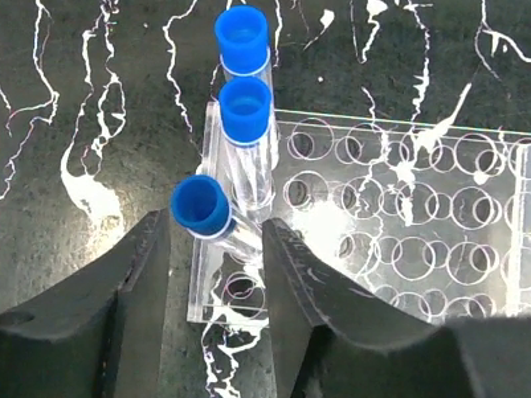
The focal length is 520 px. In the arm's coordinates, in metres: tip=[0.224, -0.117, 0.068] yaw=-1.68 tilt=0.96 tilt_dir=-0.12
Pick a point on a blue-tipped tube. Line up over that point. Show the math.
Blue-tipped tube: pixel (201, 208)
Where the gripper would land: (218, 230)
Error right in the image: about -0.005 m
Error up in the image: about 0.006 m
Image right, in the arm's axes = (cos(yaw), sin(yaw)) = (cos(-1.68), sin(-1.68)) = (-0.109, -0.994)
Image up, in the arm's axes = (-sin(yaw), cos(yaw)) = (0.994, -0.109)
Move = error right * image right + error up * image up = -0.005 * (-0.109, -0.994) + 0.006 * (0.994, -0.109) = (0.007, 0.004) m
New position = tip + move = (0.224, -0.117) + (0.007, 0.004) = (0.231, -0.113) m
Length of the move = sqrt(0.007^2 + 0.004^2) = 0.008 m
Lined up to begin with (within 0.02 m)? 0.008 < 0.02, so yes
